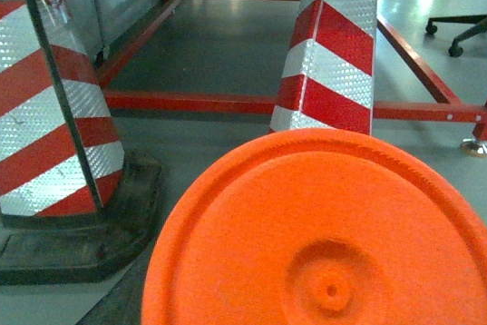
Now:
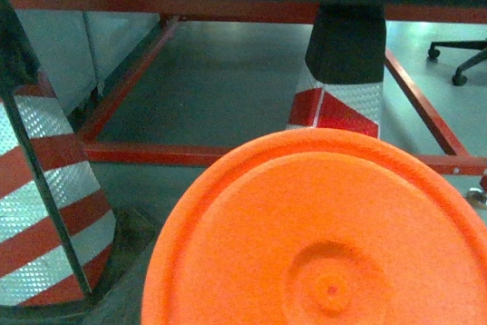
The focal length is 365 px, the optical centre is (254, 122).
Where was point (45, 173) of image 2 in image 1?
[63, 81]
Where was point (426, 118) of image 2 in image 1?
[422, 75]
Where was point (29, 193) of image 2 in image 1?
[48, 99]
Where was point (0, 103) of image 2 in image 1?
[24, 5]
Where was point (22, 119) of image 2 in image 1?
[42, 24]
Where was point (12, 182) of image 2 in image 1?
[33, 85]
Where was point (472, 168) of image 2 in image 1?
[464, 114]
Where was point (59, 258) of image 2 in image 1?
[74, 167]
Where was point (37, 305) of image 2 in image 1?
[53, 215]
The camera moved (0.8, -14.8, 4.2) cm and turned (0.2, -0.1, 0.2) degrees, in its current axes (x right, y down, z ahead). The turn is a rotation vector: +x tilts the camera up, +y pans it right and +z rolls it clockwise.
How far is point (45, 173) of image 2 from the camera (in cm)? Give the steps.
In image 1: (63, 81)
Lens distortion: small
Corrected for the turn = (63, 81) rotated by (-0.2, 0.1, -0.2) degrees = (64, 83)
Shift in y = 83 - 173 = -90 px
Pixels from centre = 83 - 122 = -39 px
Depth = (focal length * move down - pixels from centre * move ahead) / shift = (365 * (-14.8) - (-39) * 4.2) / (-90) = (-5402 - (-163.8)) / (-90) = -5238.2 / (-90) = 58.2 cm
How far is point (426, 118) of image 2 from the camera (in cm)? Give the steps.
In image 1: (422, 75)
Lens distortion: small
Corrected for the turn = (422, 75) rotated by (-0.2, 0.1, -0.2) degrees = (423, 76)
Shift in y = 76 - 118 = -42 px
Pixels from centre = 76 - 122 = -46 px
Depth = (focal length * move down - pixels from centre * move ahead) / shift = (365 * (-14.8) - (-46) * 4.2) / (-42) = (-5402 - (-193.2)) / (-42) = -5208.8 / (-42) = 124.0 cm
